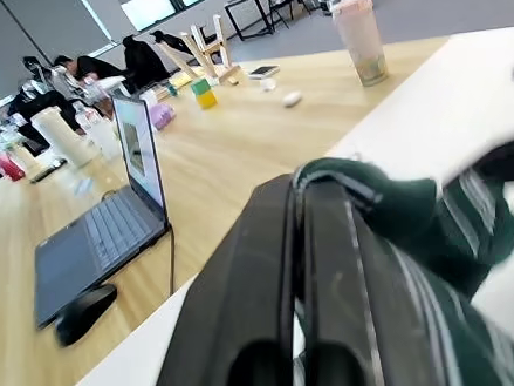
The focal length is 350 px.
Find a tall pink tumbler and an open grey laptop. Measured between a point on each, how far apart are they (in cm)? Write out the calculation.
Tall pink tumbler: pixel (361, 39), depth ≈ 71.2 cm
Open grey laptop: pixel (105, 216), depth ≈ 74.1 cm
Difference across the image ≈ 63.9 cm
Depth difference = 74.1 - 71.2 = 2.9 cm
Distance = √(difference across the image² + depth difference²) = √(63.9² + 2.9²) = 64.0 cm
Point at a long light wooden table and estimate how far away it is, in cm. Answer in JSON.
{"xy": [245, 135], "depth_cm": 80.8}
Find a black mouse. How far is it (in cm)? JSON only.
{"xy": [88, 312], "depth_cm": 50.9}
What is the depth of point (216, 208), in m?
0.610
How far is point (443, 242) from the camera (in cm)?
16.0
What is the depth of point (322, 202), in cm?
7.8
